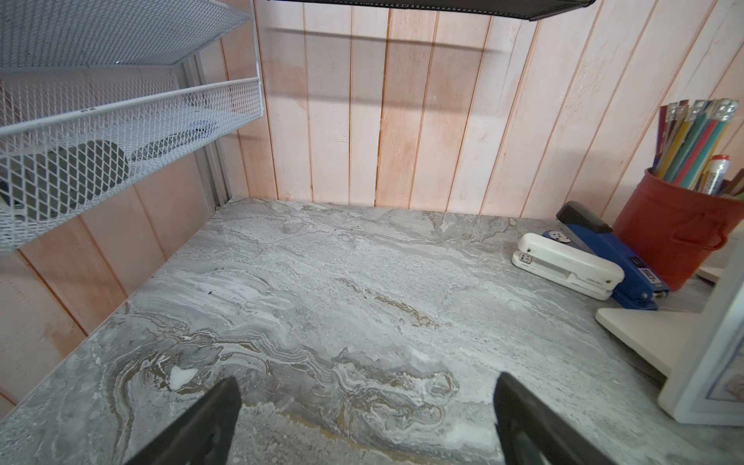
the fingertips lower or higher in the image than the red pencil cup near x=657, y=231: lower
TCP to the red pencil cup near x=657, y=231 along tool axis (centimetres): 20.7
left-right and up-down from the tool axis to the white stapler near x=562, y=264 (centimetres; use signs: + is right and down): [23.3, 7.7]
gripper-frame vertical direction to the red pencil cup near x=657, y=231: down
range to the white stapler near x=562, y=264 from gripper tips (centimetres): 31.7
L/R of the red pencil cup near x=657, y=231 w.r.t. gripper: right
